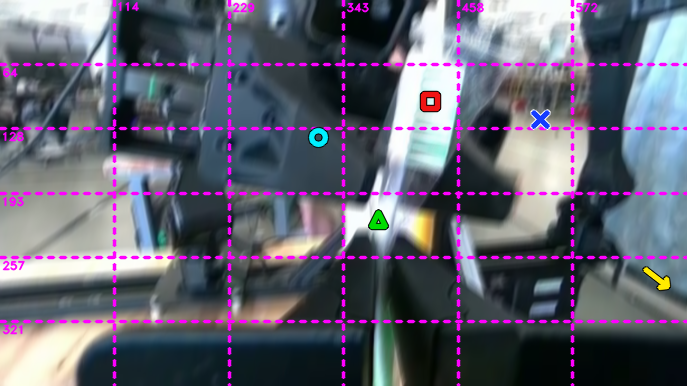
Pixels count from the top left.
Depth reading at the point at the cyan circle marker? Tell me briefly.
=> Roughly 10.4 cm.
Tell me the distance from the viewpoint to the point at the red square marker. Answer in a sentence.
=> The camera is 9.8 cm from the point at the red square marker.
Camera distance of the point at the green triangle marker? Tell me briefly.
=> About 10.0 cm from the camera.
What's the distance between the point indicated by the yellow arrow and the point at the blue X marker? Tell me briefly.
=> Close to 402.9 cm.
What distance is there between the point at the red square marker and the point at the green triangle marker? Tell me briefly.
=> Roughly 3.5 cm.
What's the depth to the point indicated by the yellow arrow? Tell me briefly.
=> Somewhere near 174.2 cm.
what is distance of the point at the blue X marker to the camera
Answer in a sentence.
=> The depth is 523.3 cm.
